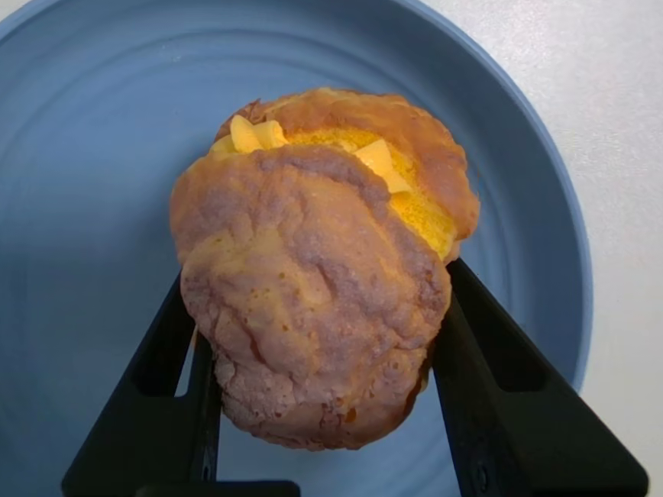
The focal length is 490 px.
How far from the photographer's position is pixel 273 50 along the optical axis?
140mm

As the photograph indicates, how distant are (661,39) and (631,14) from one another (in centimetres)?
1.2

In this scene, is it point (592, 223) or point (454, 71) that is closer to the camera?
point (454, 71)

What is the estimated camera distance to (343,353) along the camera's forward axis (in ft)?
0.300

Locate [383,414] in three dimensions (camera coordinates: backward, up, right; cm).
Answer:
(-10.1, -3.4, 1.0)

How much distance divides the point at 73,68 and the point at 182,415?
0.342 ft

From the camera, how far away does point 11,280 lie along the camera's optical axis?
0.482 feet

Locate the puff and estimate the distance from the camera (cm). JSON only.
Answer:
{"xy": [312, 286], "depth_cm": 8.9}

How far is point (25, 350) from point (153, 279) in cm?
4.9

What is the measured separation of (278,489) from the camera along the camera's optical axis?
0.220 ft

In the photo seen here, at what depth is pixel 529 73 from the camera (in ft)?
0.506

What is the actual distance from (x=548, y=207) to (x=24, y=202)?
6.08 inches

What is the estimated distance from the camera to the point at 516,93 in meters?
0.132

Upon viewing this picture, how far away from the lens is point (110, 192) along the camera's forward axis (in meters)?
0.147

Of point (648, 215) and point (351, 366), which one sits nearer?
point (351, 366)

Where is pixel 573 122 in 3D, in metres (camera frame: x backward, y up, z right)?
(-0.158, 0.038, 0.073)

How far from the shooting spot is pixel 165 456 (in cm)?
7.4

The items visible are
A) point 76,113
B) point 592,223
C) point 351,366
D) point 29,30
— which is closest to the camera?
point 351,366
